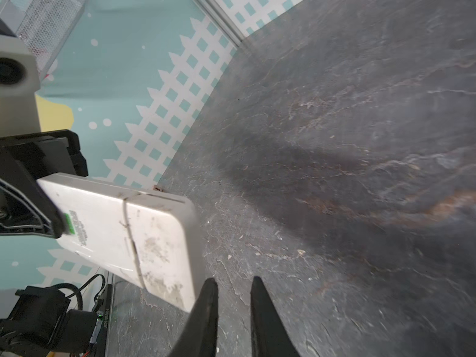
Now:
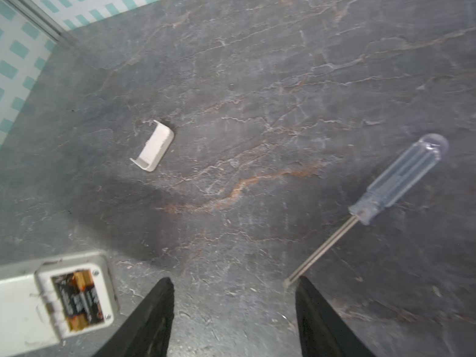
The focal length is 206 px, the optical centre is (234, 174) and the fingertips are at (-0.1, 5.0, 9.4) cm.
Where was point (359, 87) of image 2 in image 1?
out of view
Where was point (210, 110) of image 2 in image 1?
[404, 83]
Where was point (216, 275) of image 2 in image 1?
[378, 326]
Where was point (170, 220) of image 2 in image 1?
[314, 219]
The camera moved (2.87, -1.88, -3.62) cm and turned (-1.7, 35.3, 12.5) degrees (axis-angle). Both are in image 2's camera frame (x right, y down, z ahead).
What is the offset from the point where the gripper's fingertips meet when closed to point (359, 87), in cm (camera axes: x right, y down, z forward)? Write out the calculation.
Same point in image 1: out of view, so can't triangulate
Depth by eye ≈ 18.3 cm
Right of the camera ≈ 11.1 cm
Down from the camera ≈ -7.3 cm
Offset = (right, down, depth) - fingertips = (11.1, -7.3, 18.3) - (-0.1, 5.0, 9.4) = (11.2, -12.3, 8.9) cm
Would the fingertips close on that exact spot? no
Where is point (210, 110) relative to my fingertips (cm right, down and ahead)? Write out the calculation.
Same point in image 1: (404, 83)
Lens distortion: small
With the camera's turn undone = (404, 83) rotated by (1.7, -35.3, -12.5) degrees = (233, 80)
Parallax in y = 80 - 110 = -30 px
Pixels from centre = 80 - 174 = -94 px
Depth = (focal length * move down - pixels from centre * move ahead) / parallax = (206 * (-1.88) - (-94) * (-3.62)) / (-30) = (-387.28 - 340.28) / (-30) = -727.56 / (-30) = 24.3 cm
Right of the camera ≈ -2.9 cm
Down from the camera ≈ -7.1 cm
Offset = (right, down, depth) - fingertips = (-2.9, -7.1, 24.3) - (-0.1, 5.0, 9.4) = (-2.8, -12.1, 14.9) cm
Would the fingertips close on that exact spot? no
